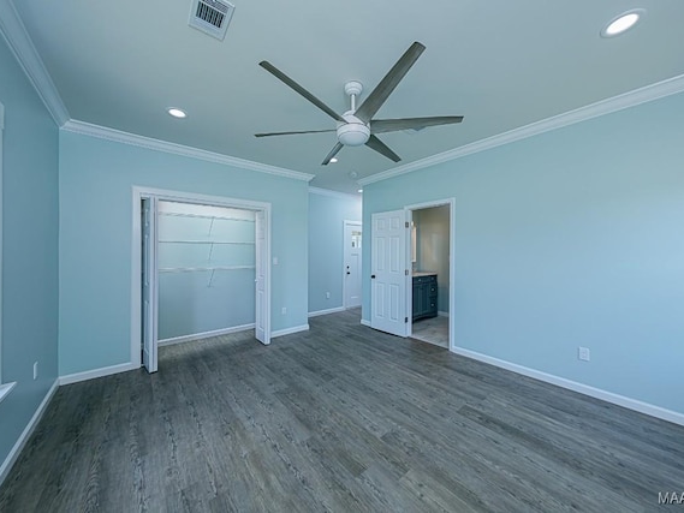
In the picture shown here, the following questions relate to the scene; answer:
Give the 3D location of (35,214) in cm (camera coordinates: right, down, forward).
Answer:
(-251, -35, 231)

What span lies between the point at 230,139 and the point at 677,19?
3.83 metres

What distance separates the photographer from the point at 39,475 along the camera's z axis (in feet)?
5.81

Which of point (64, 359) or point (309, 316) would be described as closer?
point (64, 359)

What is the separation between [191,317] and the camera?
4433mm

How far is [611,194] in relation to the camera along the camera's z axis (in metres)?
2.44

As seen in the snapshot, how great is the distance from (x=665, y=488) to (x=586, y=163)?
8.44 feet

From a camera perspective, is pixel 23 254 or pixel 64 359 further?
pixel 64 359

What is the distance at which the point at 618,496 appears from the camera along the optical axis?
1.50m

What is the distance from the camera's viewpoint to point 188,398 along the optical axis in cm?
268

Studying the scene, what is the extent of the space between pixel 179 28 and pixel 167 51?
0.92 feet

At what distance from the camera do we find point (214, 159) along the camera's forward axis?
3841 mm

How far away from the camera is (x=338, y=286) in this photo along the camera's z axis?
20.9 feet

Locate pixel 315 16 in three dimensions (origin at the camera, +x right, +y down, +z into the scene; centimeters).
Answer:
(-15, -142, 160)

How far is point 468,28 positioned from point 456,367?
10.7 ft

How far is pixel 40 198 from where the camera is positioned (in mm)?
2406

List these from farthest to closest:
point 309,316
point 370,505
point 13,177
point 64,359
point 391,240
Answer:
point 309,316 → point 391,240 → point 64,359 → point 13,177 → point 370,505

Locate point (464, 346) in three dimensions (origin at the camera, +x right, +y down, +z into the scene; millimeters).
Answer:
(1676, 1221, 3599)

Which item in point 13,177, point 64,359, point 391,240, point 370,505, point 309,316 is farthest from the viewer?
point 309,316

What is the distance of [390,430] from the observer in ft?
7.01

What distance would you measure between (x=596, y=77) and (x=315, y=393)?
3678 mm

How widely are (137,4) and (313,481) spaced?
299 centimetres

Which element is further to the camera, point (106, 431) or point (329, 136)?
point (329, 136)
